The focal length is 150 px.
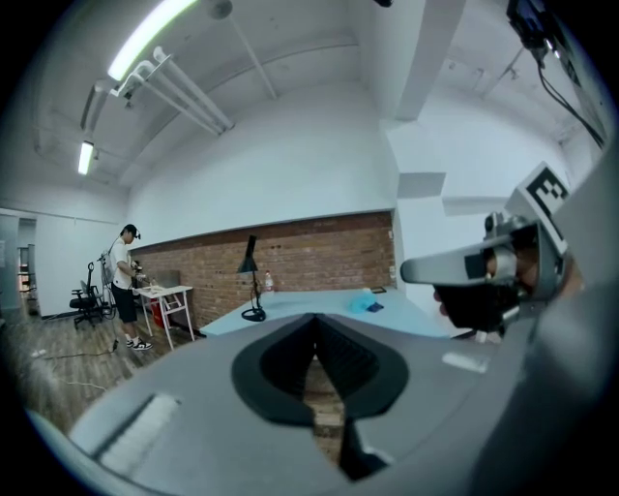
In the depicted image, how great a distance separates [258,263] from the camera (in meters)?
1.425

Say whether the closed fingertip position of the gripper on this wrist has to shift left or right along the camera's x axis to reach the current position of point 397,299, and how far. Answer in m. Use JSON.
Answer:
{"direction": "right", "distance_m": 0.586}

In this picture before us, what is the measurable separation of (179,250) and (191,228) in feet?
1.956

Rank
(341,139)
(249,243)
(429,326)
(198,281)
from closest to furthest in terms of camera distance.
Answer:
(429,326) < (249,243) < (341,139) < (198,281)

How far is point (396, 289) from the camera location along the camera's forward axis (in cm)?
107.5

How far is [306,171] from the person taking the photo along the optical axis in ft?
3.958

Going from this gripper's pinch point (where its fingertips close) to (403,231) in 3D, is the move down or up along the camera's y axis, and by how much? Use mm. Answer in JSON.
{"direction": "up", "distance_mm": 159}

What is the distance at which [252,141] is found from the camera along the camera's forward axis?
133.1cm

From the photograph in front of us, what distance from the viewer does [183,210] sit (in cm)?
151.7

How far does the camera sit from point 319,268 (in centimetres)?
129.9

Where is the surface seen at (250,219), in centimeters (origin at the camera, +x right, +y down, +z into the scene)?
(-55.6, -24.1, 130.2)

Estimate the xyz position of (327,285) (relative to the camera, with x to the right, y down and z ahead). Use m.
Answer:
(0.162, 0.362, 1.280)

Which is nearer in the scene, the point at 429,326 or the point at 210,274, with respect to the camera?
the point at 429,326

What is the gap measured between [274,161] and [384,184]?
1023 mm

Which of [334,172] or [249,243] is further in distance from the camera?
[334,172]

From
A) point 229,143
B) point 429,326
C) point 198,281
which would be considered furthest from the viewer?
point 198,281

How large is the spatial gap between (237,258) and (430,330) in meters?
1.658

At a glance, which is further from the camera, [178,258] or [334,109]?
[178,258]

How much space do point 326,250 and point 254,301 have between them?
0.749 meters

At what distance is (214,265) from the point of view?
5.083 feet

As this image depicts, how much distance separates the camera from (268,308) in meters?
0.950

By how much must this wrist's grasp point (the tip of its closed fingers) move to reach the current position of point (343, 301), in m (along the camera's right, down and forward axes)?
(0.230, 0.338, 0.847)

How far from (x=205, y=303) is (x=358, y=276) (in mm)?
1877

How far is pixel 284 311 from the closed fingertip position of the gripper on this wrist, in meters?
0.881

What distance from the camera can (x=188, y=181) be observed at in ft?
4.989

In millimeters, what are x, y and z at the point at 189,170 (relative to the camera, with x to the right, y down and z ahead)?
(-1640, -1013, 1530)

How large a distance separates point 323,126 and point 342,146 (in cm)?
31.8
